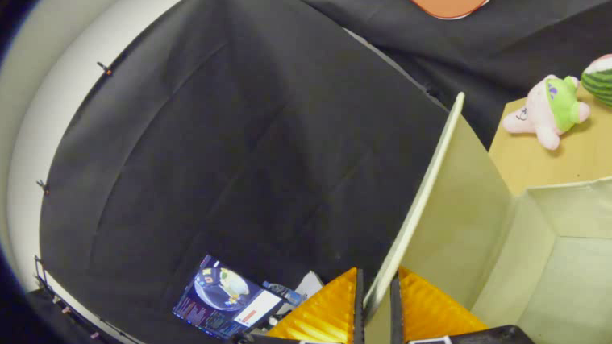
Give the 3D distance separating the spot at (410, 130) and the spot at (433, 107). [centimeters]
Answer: roughly 15.0 centimeters
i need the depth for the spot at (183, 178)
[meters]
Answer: roughly 0.907 meters
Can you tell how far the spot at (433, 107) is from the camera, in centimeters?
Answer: roughly 93.2 centimeters
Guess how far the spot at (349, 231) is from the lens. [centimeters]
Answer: roughly 98.2 centimeters
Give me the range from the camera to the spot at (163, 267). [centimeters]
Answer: roughly 89.6 centimeters
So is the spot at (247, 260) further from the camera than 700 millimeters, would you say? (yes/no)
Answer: yes
